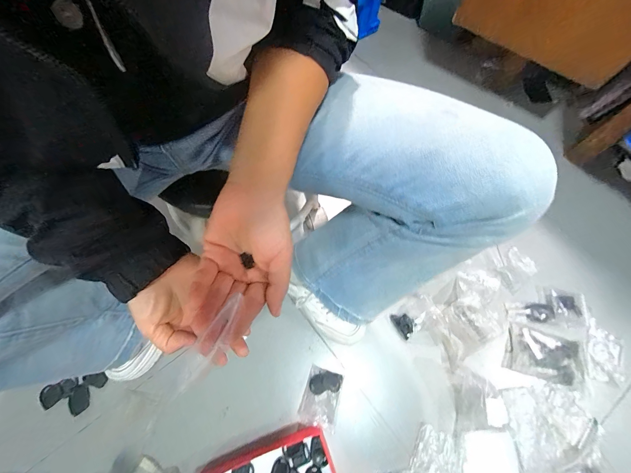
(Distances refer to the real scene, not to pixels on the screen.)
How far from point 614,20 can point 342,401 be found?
900 mm

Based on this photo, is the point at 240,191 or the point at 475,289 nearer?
the point at 240,191

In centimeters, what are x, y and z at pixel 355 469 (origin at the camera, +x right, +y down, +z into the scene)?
(6.9, 40.3, 47.7)

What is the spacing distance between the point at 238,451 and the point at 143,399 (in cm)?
20.6

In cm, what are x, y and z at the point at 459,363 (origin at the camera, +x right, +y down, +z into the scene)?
(27.8, 24.5, 53.0)

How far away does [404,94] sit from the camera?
0.874 feet

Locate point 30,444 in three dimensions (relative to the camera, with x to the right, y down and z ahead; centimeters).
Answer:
(-51.2, 37.5, 49.4)

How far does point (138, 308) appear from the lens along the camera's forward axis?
0.777 feet

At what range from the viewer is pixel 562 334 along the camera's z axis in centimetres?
55.4

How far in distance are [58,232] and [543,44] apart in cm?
97.5

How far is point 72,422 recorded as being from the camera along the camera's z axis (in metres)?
0.51

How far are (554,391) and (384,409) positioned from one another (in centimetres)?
32.1

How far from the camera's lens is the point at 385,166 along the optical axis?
0.26m

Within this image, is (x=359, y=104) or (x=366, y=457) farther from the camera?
(x=366, y=457)

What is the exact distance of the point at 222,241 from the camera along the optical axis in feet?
0.76

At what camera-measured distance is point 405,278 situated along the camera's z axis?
362 mm

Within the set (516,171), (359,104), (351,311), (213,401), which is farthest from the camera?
(213,401)

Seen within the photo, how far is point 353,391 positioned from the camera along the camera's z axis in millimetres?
531

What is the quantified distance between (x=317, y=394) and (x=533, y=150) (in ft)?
1.64

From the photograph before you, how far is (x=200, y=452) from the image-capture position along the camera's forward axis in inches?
19.57

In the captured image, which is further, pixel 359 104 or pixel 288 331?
pixel 288 331

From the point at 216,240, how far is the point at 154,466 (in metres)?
0.51

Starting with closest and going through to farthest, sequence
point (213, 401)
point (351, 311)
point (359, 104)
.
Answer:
point (359, 104)
point (351, 311)
point (213, 401)
